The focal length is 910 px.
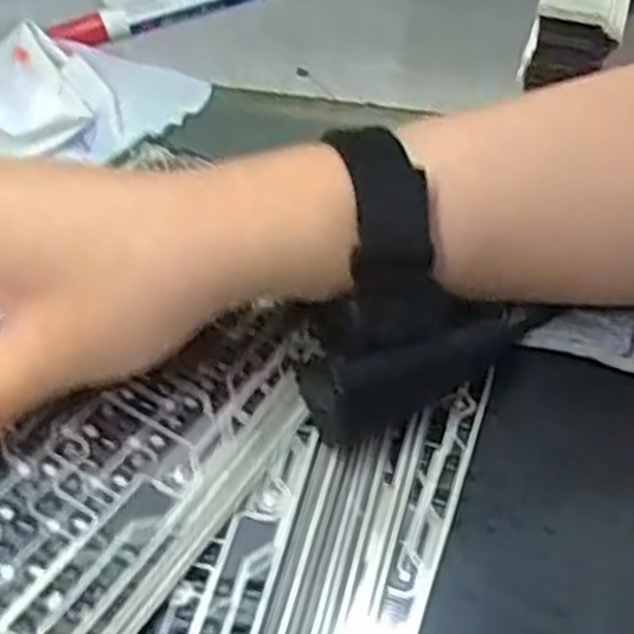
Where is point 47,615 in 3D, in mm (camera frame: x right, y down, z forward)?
(-75, 85, 267)

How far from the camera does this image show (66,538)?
28.3cm

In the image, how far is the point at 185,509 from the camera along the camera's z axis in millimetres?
298

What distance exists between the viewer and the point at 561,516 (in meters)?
0.298

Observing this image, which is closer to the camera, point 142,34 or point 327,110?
point 327,110

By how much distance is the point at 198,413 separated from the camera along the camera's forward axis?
32.2 cm

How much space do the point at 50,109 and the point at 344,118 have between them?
0.142 metres

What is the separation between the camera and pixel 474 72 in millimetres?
508

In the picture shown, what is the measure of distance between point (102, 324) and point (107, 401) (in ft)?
0.143

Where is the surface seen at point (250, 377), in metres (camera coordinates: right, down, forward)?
(-0.022, 0.022, 0.333)

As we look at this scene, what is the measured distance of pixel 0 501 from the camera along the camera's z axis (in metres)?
0.287

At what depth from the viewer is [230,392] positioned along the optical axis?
0.327 m

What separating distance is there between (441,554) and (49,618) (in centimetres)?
11.9

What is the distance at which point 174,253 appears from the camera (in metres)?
0.283

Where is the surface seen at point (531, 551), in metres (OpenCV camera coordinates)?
(0.071, 0.077, 0.290)

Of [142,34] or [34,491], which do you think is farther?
[142,34]

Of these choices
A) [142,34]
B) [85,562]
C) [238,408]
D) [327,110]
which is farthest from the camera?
[142,34]

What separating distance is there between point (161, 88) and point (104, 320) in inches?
9.17

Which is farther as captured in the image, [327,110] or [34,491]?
[327,110]

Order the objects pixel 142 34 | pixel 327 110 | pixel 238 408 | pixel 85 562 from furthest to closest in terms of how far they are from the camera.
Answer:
pixel 142 34 > pixel 327 110 > pixel 238 408 > pixel 85 562

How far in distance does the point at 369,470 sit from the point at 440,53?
29.7 cm

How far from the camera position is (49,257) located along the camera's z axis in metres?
0.278

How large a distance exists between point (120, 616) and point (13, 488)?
0.171 feet
